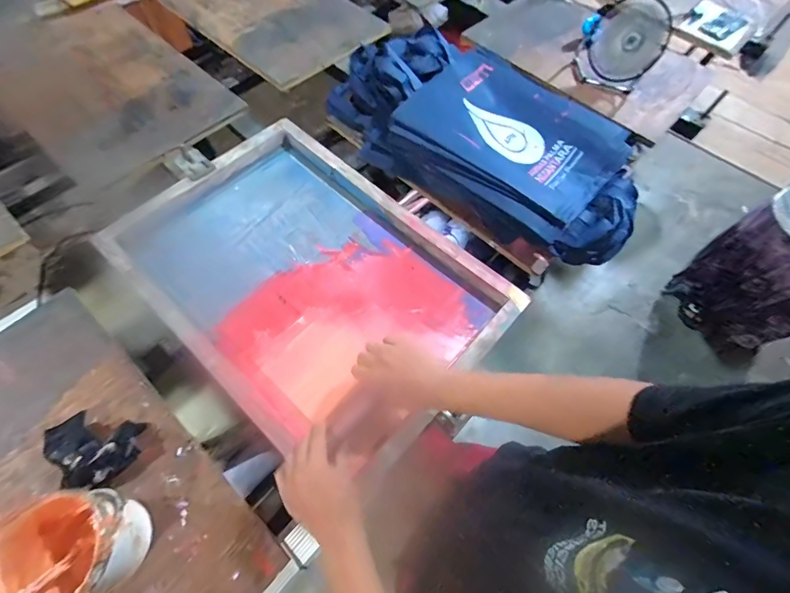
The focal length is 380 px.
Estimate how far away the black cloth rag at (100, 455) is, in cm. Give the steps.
Opposite edges: (42, 449), (140, 450)
Actual span ≈ 13.9 cm
Span in pixels = sqrt((140 - 42)^2 + (450 - 449)^2) = 98 px
Depth = focal length * actual span / span in pixels = 380 * 13.9 / 98 = 53.9 cm
